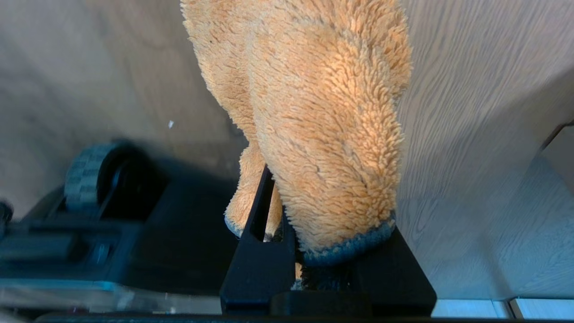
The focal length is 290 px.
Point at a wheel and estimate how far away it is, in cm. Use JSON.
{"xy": [100, 158], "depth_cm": 42.6}
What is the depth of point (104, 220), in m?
0.371
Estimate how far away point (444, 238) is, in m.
0.678
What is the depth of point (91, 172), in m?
0.412
